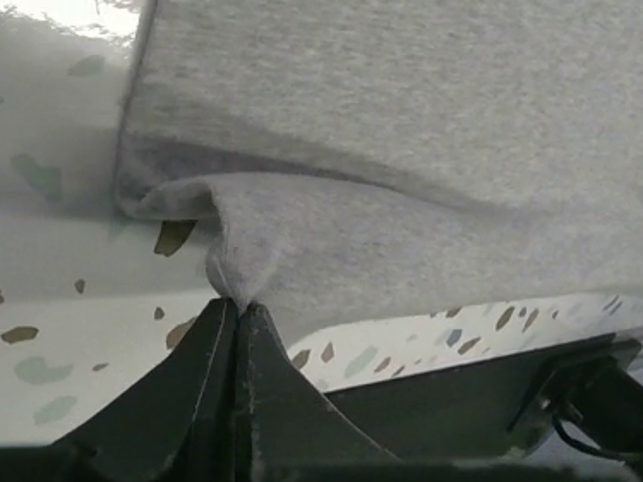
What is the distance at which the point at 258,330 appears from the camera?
0.118 metres

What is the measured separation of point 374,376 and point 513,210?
0.110 m

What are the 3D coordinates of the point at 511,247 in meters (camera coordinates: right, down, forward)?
(0.095, 0.003, 0.343)

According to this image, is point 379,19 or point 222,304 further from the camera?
point 379,19

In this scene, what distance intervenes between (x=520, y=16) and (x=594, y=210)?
0.181 m

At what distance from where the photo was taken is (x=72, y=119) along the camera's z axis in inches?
6.11

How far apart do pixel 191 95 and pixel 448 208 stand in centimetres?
14.8

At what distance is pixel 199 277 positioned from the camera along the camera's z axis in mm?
219

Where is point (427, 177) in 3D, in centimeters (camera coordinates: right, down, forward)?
(4.1, -2.5, 26.3)

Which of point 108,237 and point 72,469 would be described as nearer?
point 72,469

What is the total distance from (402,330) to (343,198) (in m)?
0.127

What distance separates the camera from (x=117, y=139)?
167 mm

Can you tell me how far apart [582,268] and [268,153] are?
10.63 inches

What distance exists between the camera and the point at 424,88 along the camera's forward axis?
0.754 ft

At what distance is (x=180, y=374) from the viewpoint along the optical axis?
0.097 m

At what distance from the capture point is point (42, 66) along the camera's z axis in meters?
0.142

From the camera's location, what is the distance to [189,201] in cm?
18.9

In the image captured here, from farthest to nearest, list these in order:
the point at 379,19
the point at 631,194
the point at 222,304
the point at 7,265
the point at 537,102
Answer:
the point at 631,194
the point at 537,102
the point at 379,19
the point at 7,265
the point at 222,304

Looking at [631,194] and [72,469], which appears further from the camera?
[631,194]

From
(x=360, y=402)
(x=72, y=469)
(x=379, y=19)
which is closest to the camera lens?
(x=72, y=469)

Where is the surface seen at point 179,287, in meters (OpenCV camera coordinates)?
(-0.046, 0.015, 0.216)

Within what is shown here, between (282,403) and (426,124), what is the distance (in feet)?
0.568

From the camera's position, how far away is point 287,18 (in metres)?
0.176
